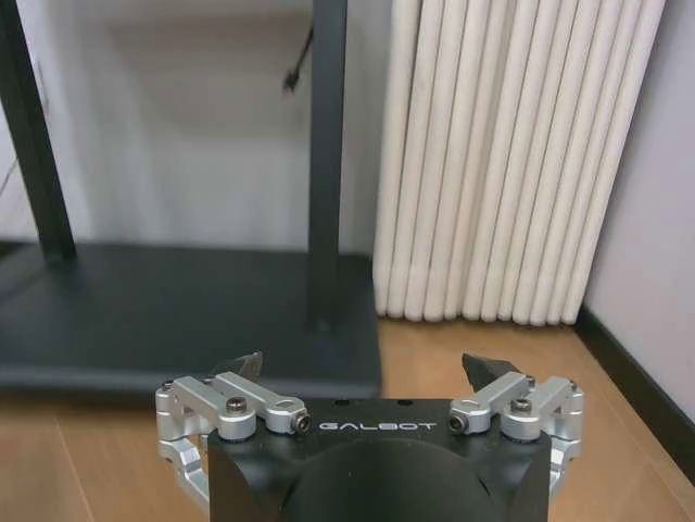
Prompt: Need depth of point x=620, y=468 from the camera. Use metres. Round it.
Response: 0.55 m

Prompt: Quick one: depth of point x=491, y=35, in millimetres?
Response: 611 mm

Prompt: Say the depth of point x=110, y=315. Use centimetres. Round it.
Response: 65 cm

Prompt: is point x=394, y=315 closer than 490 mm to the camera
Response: no

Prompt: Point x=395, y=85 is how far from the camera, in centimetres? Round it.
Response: 65 cm

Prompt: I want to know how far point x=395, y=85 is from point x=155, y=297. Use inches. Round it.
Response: 20 in

